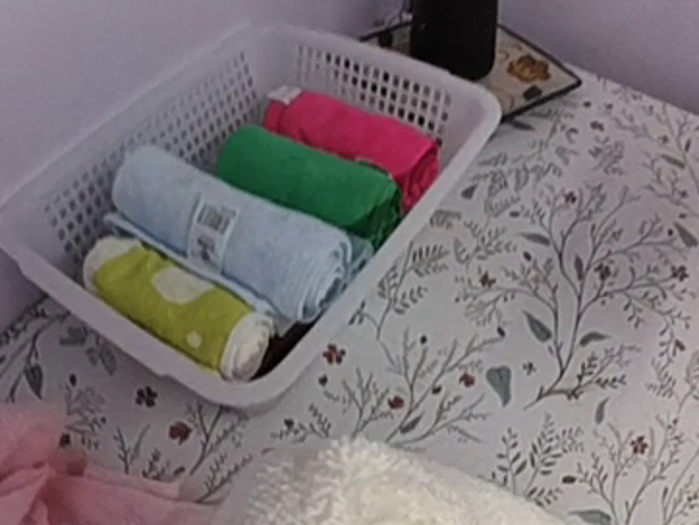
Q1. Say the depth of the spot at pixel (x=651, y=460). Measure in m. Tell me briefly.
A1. Roughly 0.427 m.

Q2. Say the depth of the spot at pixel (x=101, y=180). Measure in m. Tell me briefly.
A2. Roughly 0.493 m.

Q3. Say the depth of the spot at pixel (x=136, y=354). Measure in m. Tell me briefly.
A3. Roughly 0.366 m.

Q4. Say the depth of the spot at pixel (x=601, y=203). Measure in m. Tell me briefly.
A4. Roughly 0.596 m.

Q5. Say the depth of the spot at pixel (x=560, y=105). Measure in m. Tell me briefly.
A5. Roughly 0.696 m.

